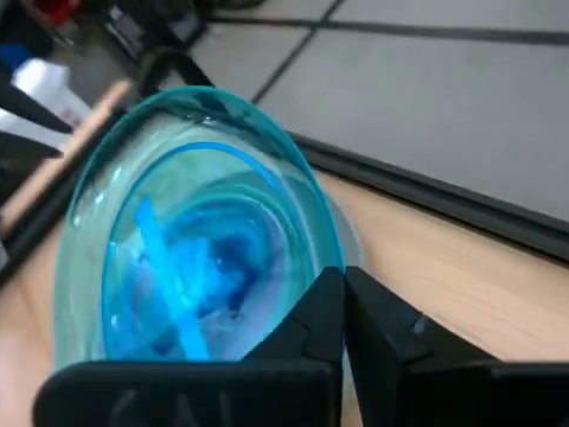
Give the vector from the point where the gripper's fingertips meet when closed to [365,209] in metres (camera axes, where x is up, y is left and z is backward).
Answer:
(0.022, -0.049, -0.193)

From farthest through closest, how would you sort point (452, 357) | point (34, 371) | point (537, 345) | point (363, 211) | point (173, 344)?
1. point (34, 371)
2. point (363, 211)
3. point (537, 345)
4. point (173, 344)
5. point (452, 357)

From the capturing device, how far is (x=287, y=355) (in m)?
0.060

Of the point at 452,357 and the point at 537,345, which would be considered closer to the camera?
the point at 452,357

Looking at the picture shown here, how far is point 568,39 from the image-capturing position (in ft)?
4.172

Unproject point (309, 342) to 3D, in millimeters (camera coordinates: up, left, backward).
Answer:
(-21, -4, -64)

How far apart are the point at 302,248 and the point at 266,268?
1.6cm

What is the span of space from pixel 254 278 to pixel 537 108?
140.5 cm

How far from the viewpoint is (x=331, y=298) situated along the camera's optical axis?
82mm

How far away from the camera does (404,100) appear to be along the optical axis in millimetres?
1502

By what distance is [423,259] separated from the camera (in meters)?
0.261

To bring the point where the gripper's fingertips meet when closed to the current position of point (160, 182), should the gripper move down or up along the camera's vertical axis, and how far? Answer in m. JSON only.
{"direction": "up", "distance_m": 0.031}

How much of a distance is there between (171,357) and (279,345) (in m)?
0.086

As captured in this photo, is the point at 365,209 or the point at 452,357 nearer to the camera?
the point at 452,357

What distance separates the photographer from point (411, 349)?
61 mm

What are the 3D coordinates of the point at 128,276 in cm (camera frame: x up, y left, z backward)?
(-2.4, 5.9, -14.8)

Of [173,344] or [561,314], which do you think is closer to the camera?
[173,344]

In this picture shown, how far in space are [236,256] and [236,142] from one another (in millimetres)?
42

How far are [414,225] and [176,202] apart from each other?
0.185 meters

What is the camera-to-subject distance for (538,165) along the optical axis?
3.675ft

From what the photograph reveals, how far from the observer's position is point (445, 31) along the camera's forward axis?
5.138 ft

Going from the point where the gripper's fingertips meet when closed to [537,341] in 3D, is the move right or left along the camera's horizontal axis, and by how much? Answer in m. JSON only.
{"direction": "right", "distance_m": 0.126}

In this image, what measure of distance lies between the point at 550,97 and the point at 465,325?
1314 millimetres

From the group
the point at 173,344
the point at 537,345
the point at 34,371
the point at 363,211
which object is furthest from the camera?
the point at 34,371

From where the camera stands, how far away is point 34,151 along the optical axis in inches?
10.17

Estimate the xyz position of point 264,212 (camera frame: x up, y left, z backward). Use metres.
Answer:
(0.000, 0.007, -0.143)

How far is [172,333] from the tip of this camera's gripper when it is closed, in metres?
0.066
